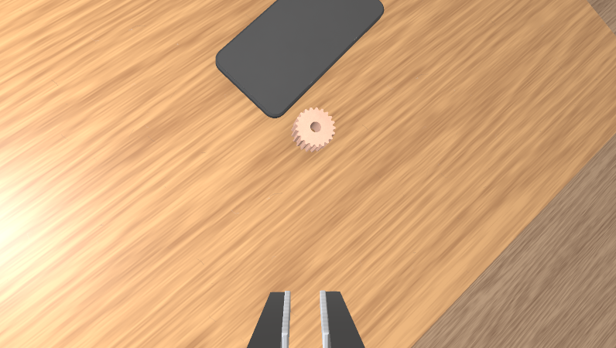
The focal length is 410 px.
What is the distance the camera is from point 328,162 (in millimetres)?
359

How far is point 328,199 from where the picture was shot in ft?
1.161

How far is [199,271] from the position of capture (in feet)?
1.061

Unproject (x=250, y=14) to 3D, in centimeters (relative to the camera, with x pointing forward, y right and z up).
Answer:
(36.7, -5.2, 14.4)

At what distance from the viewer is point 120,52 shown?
1.109 ft

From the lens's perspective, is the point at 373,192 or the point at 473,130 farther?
the point at 473,130

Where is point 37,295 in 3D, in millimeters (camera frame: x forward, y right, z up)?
(298, -198, -89)

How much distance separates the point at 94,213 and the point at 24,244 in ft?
0.169

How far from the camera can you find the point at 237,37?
35.2 cm

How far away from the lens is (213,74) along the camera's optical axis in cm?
35.1

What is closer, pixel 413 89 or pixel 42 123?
pixel 42 123

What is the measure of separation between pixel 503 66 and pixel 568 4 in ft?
0.382

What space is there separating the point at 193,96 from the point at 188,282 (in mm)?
153

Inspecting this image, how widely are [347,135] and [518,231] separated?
0.610 feet

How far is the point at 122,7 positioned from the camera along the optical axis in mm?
344

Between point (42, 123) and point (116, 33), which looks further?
point (116, 33)

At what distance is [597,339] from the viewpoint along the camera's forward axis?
1271 mm
